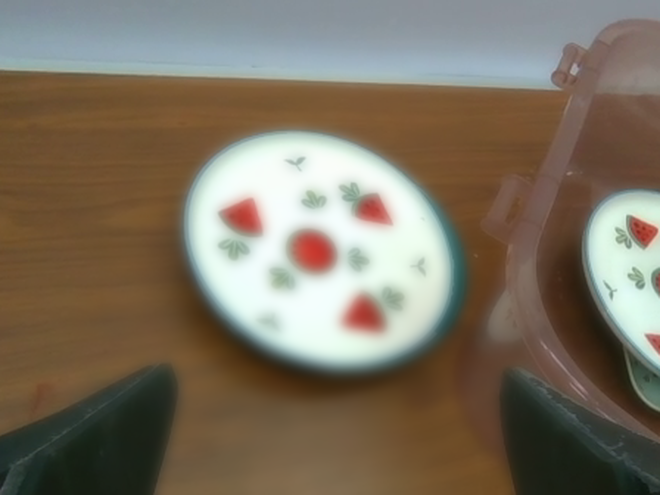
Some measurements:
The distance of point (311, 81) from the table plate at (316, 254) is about 9 inches.
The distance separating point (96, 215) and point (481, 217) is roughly 13 inches.
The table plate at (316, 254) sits 17 inches from the camera.
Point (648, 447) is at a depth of 3 inches.
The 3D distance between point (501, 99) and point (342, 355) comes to 16 inches.
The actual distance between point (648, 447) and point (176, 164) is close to 18 inches.
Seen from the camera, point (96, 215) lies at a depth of 18 inches.
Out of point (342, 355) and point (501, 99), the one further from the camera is point (501, 99).
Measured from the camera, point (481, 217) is 21 inches away.
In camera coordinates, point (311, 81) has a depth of 23 inches.
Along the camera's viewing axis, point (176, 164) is 19 inches out.
